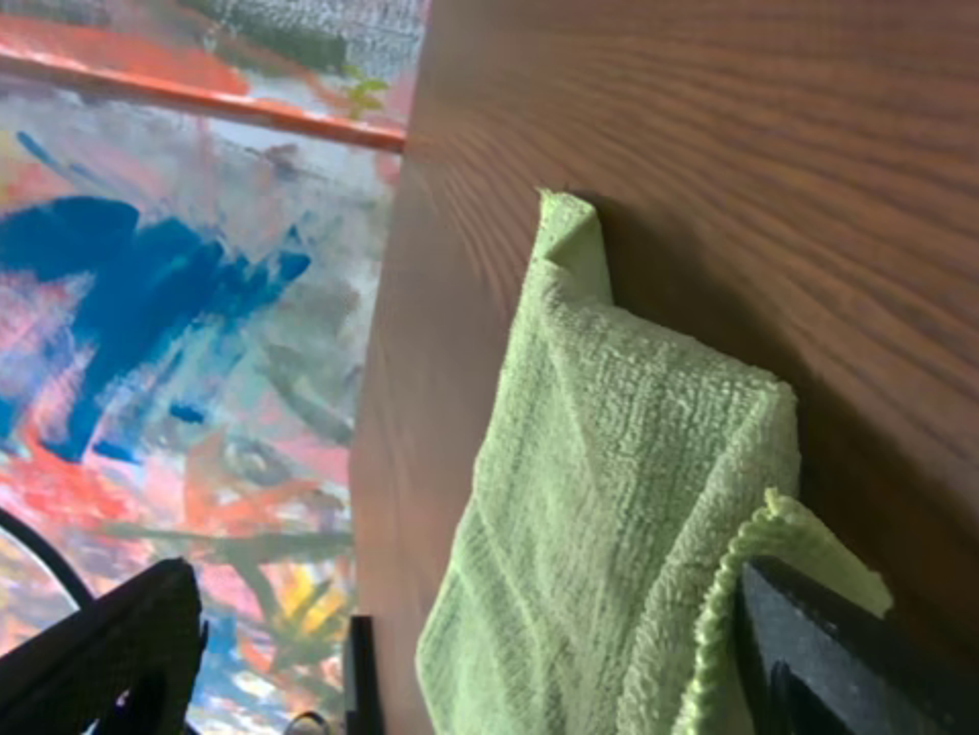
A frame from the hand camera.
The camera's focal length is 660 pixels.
**you're the gripper. is the green cloth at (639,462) less than 12 cm from your fingertips? Reply YES or NO.**
YES

